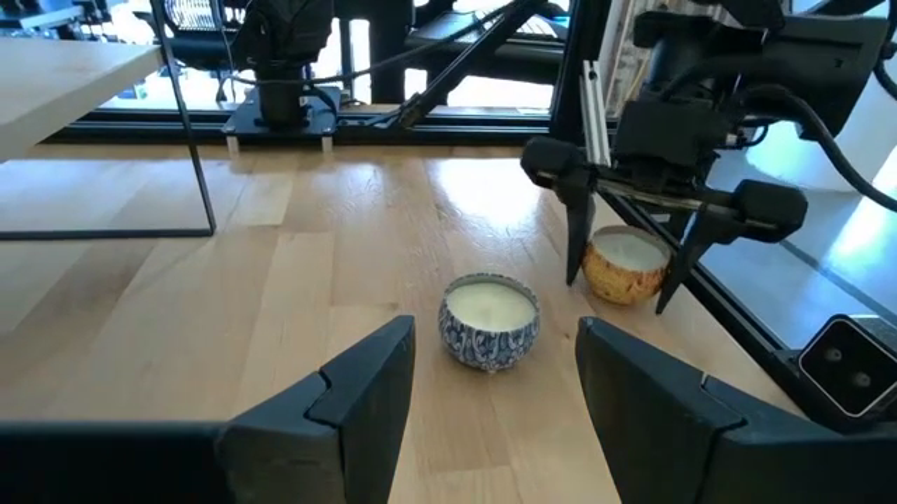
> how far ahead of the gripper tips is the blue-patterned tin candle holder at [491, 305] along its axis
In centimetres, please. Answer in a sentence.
Depth-wise, along the approach, the blue-patterned tin candle holder at [491, 305] lies in front of the fingers by 15.9 centimetres.
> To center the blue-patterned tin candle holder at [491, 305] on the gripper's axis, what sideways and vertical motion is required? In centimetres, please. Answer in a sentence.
To center the blue-patterned tin candle holder at [491, 305] on the tool axis, the gripper moves 1.3 centimetres right and 7.0 centimetres down.
